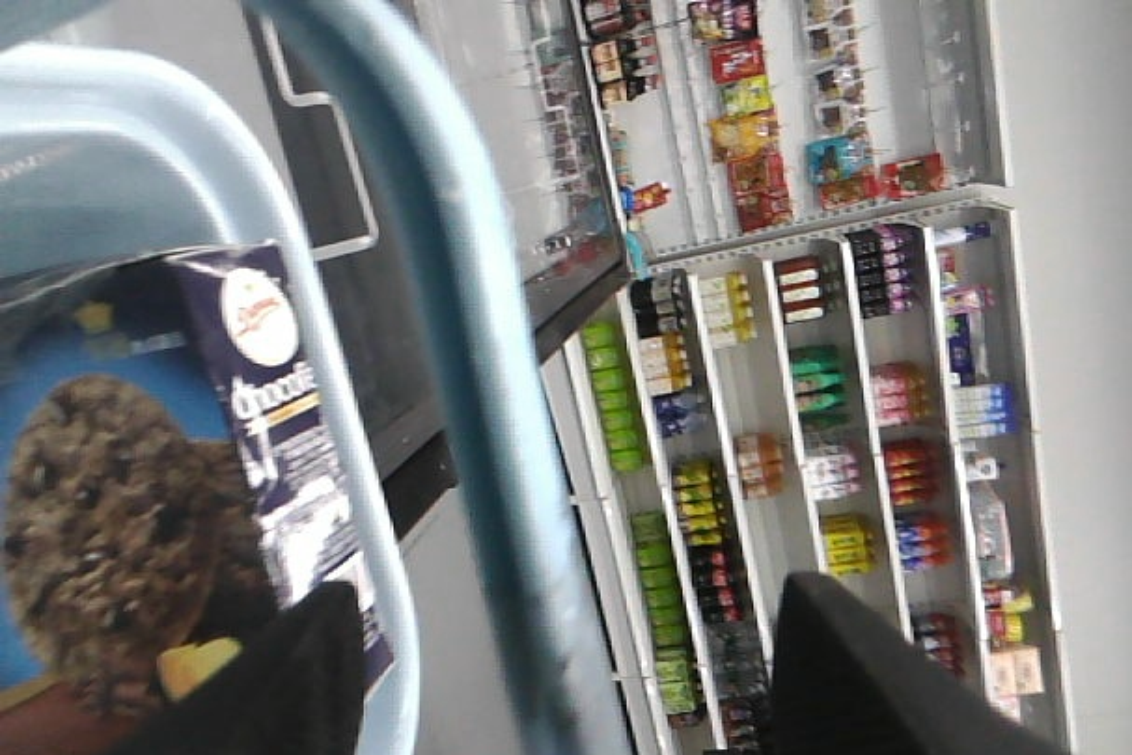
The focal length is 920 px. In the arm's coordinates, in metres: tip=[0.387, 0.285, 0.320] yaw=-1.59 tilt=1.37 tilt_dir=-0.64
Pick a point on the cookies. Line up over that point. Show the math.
Cookies: at (168, 468)
Going straight down, the gripper lands at: (577, 635)
Gap right in the image: about 0.038 m (measured parallel to the ground, though from here the point appears left of the landing spot)
Gap up in the image: about 0.061 m
Image right, in the arm's axes = (cos(yaw), sin(yaw)) = (cos(-1.59), sin(-1.59)) = (-0.019, -1.000)
Image up, in the arm's axes = (-sin(yaw), cos(yaw)) = (1.000, -0.019)
Move = gap right * image right + gap up * image up = 0.038 * (-0.019, -1.000) + 0.061 * (1.000, -0.019) = (0.060, -0.039) m
Goal = tip + move = (0.387, 0.285) + (0.060, -0.039) = (0.447, 0.246) m
Distance to move = sqrt(0.060^2 + (-0.039)^2) = 0.072 m
Already lined up (within 0.02 m)? 0.072 >= 0.02, so no
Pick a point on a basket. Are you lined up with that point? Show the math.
Basket: at (375, 558)
Going straight down, the gripper lands at: (577, 635)
Gap right in the image: about 0.095 m (measured parallel to the ground, though from here the point appears left of the landing spot)
Gap up in the image: about 0.058 m
Image right, in the arm's axes = (cos(yaw), sin(yaw)) = (cos(-1.59), sin(-1.59)) = (-0.019, -1.000)
Image up, in the arm's axes = (-sin(yaw), cos(yaw)) = (1.000, -0.019)
Move = gap right * image right + gap up * image up = 0.095 * (-0.019, -1.000) + 0.058 * (1.000, -0.019) = (0.056, -0.096) m
Goal = tip + move = (0.387, 0.285) + (0.056, -0.096) = (0.443, 0.189) m
Distance to move = sqrt(0.056^2 + (-0.096)^2) = 0.111 m
Lined up (within 0.02 m)? 0.111 >= 0.02, so no
